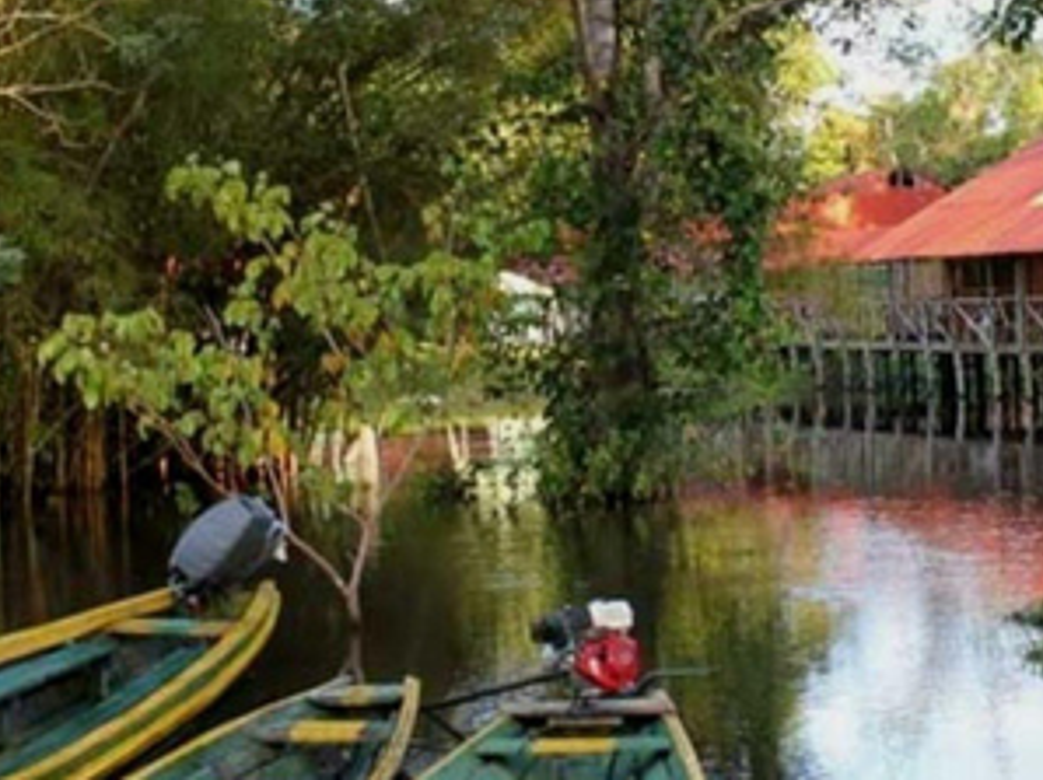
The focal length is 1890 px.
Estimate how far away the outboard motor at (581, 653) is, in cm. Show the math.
Edge pixels: (533, 641), (639, 641)
Real size: about 30.1 cm
Size in the image = 639 - 533 = 106 px
Depth = focal length * real size / size in the image = 1890 * 30.1 / 106 = 536.7 cm
